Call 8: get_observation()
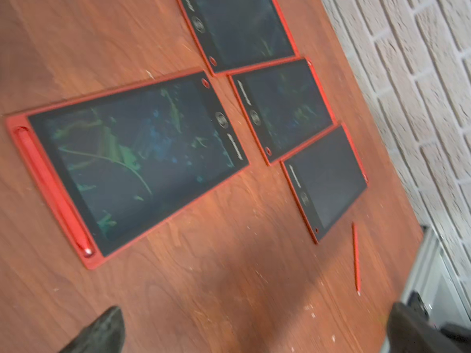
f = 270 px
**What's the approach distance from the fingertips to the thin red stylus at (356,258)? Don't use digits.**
Twenty-nine centimetres.

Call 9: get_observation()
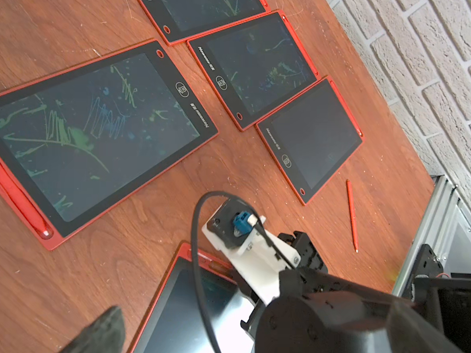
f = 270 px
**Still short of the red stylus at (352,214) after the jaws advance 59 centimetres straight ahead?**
No.

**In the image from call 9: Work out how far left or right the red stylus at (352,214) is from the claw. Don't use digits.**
Right: sixteen centimetres.

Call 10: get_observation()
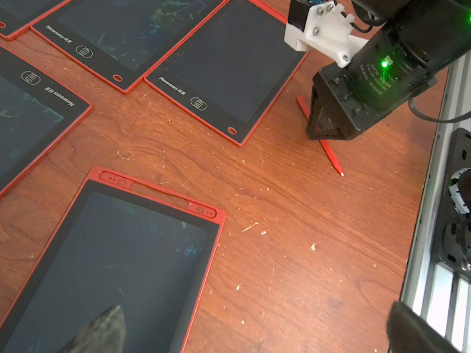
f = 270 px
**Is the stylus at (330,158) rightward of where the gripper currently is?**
Yes.

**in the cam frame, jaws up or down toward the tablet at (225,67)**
Up.

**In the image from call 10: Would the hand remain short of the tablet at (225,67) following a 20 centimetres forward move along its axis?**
Yes.

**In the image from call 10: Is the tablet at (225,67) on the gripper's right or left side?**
Left.

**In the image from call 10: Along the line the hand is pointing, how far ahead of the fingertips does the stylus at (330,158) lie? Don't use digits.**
Twenty-three centimetres.

